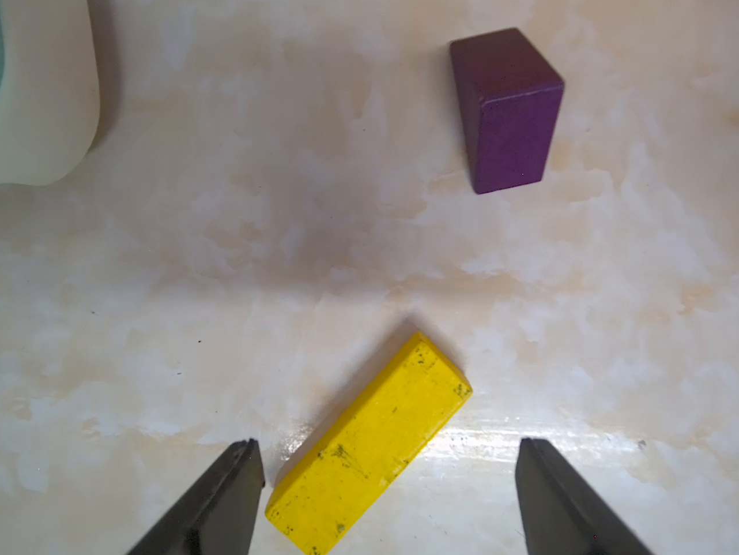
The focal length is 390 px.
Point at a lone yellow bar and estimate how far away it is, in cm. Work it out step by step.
Pixel: (370, 446)
Opposite edges: (287, 536), (448, 359)
Size in the image = sqrt((448 - 287)^2 + (536 - 359)^2) = 239 px
Actual size ≈ 9.1 cm
Distance = focal length * actual size / size in the image = 390 * 9.1 / 239 = 14.8 cm
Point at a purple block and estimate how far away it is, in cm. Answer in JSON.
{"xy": [506, 107], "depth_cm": 12.9}
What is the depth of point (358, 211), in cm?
15.7
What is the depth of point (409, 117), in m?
0.155
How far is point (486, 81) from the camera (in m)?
0.133
